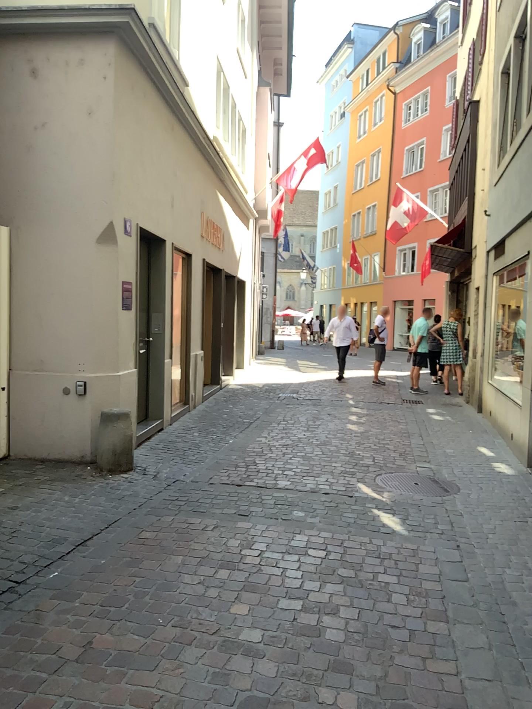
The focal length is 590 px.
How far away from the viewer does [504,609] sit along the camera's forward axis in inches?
118

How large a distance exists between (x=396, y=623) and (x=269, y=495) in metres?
2.00

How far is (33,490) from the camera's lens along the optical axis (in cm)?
465

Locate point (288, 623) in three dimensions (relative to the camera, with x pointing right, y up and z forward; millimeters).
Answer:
(97, -1253, 2746)

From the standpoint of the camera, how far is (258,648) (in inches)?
99.5

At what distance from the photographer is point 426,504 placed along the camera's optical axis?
4652 millimetres

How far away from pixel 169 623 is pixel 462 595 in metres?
1.54

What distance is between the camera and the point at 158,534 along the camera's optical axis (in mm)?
3783

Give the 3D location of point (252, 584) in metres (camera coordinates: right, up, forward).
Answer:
(-0.08, -1.22, 3.13)

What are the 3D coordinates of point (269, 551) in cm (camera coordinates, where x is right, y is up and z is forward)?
(1, -120, 359)

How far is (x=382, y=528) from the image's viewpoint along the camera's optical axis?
4070 millimetres

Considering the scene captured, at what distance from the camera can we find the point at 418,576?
11.0 ft

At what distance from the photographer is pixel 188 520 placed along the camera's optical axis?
13.3ft

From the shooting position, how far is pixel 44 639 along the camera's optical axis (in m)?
2.54
